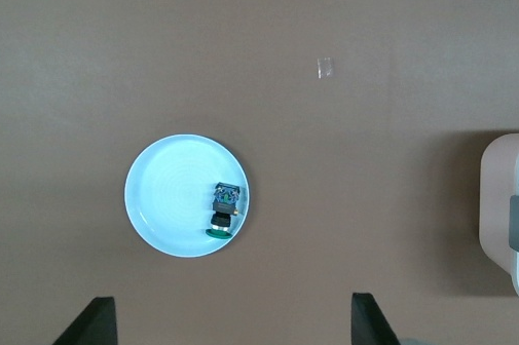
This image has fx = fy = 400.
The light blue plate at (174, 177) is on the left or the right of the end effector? left
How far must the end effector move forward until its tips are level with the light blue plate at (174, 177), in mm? 431mm
